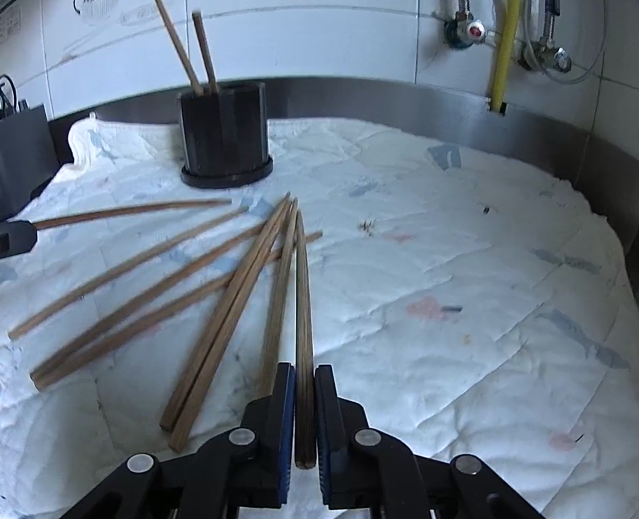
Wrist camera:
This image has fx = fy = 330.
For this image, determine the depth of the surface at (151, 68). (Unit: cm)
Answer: 41.0 cm
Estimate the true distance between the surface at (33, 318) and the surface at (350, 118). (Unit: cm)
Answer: 42.9 cm
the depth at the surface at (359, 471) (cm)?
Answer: 6.8 cm
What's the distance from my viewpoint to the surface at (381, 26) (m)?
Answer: 0.363 m
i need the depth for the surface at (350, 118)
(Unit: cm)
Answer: 42.1 cm
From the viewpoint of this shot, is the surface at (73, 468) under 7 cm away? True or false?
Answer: false
